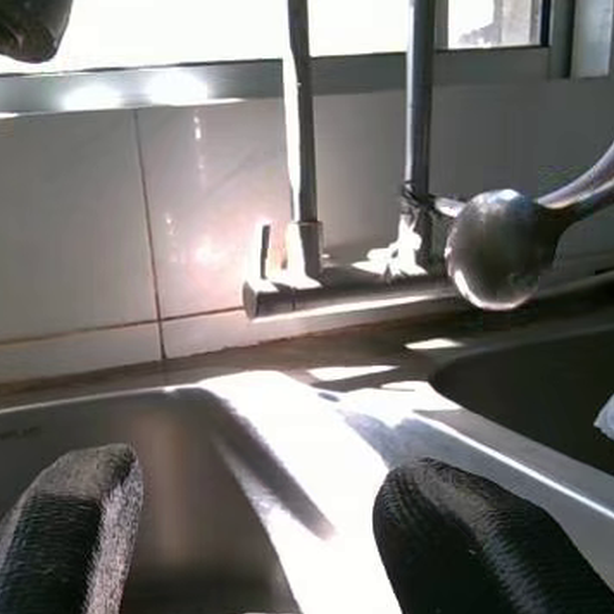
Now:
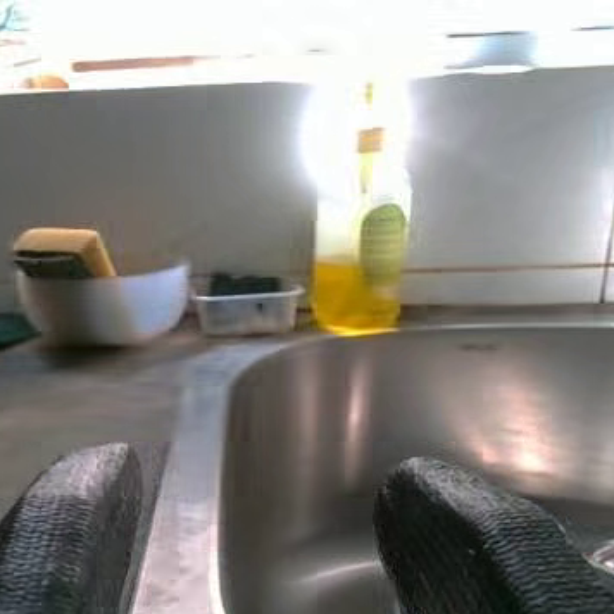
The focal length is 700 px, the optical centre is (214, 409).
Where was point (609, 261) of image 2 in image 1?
[162, 315]
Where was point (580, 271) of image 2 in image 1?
[135, 329]
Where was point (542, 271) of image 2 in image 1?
[95, 333]
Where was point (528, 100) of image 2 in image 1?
[27, 150]
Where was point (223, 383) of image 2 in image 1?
out of view
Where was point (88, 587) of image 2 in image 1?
on the gripper
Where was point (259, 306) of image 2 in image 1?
out of view
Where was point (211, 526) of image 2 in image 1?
out of view
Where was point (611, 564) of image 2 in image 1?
out of view
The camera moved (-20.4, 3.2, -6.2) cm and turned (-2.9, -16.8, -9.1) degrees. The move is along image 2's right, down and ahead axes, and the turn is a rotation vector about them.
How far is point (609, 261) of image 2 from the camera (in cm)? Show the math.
Match in image 1: (162, 315)
Lens distortion: small
Corrected for the turn = (162, 315) rotated by (2.9, 16.8, 9.1) degrees = (389, 285)
Shift in x = 389 - 609 = -220 px
Pixels from centre = 389 - 214 = 175 px
Depth = (focal length * move right - pixels from centre * move ahead) / shift = (700 * (-20.4) - 175 * (-6.2)) / (-220) = (-14280 - (-1085)) / (-220) = -13195 / (-220) = 60.0 cm
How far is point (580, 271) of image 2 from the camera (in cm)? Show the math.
Match in image 1: (135, 329)
Lens distortion: small
Corrected for the turn = (135, 329) rotated by (2.9, 16.8, 9.1) degrees = (358, 296)
Shift in x = 358 - 580 = -222 px
Pixels from centre = 358 - 214 = 144 px
Depth = (focal length * move right - pixels from centre * move ahead) / shift = (700 * (-20.4) - 144 * (-6.2)) / (-222) = (-14280 - (-892.8)) / (-222) = -13387.2 / (-222) = 60.3 cm
